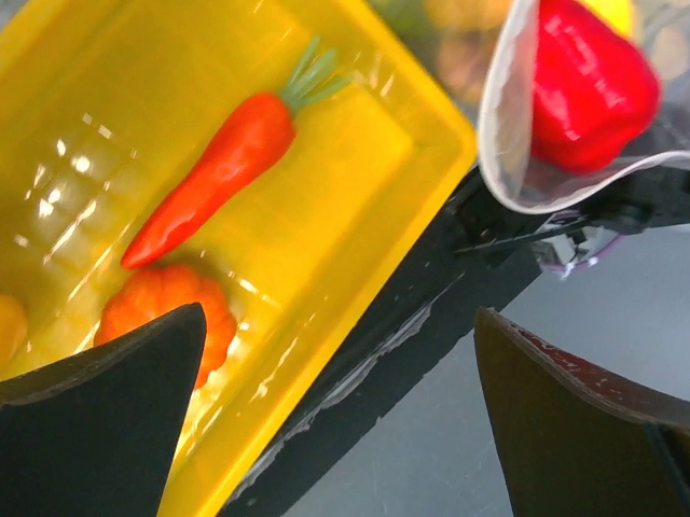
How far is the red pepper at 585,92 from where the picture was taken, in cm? That's 23.3 cm.
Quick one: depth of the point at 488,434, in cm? Roughly 46.0 cm from the viewpoint.
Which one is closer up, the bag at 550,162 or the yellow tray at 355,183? the bag
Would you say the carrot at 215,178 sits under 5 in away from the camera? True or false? False
